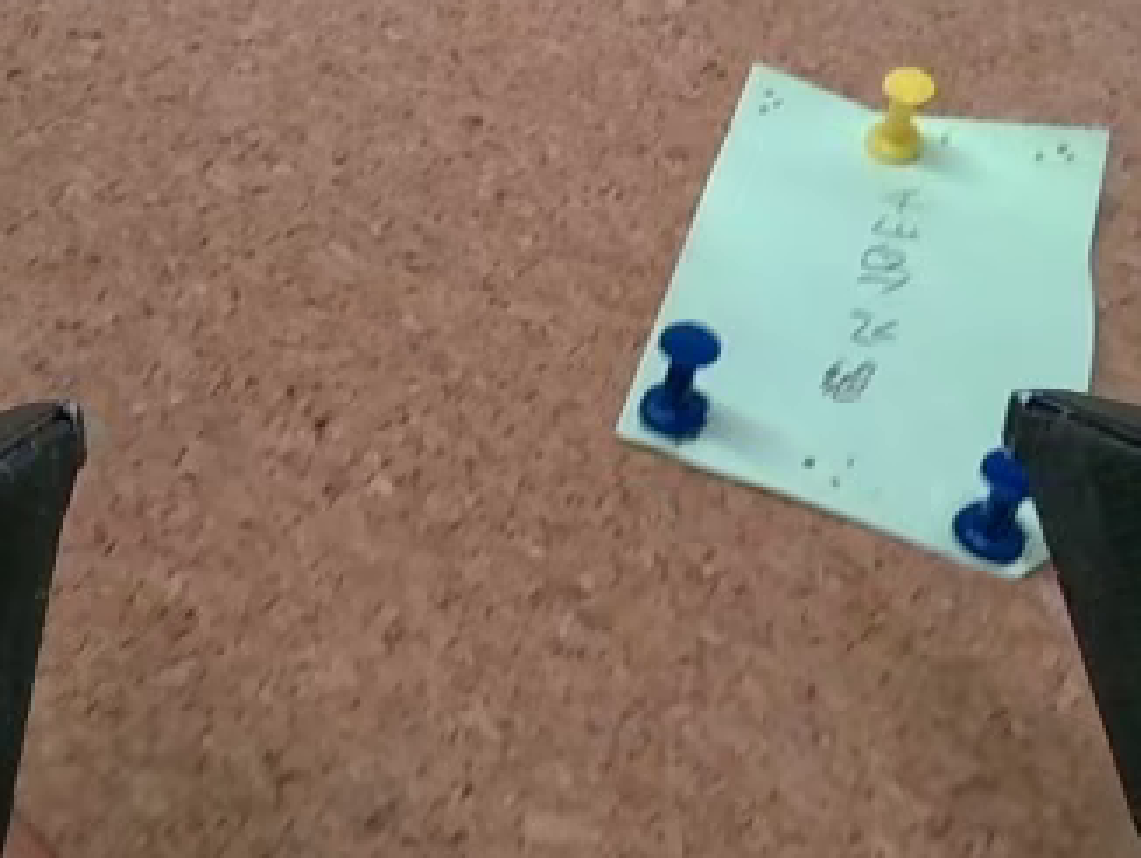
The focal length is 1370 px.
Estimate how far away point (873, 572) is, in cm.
15.9
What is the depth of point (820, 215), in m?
0.199
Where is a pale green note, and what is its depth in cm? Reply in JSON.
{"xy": [883, 302], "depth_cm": 18.8}
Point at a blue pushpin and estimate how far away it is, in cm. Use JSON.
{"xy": [673, 407], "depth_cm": 17.1}
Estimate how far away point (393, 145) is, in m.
0.207
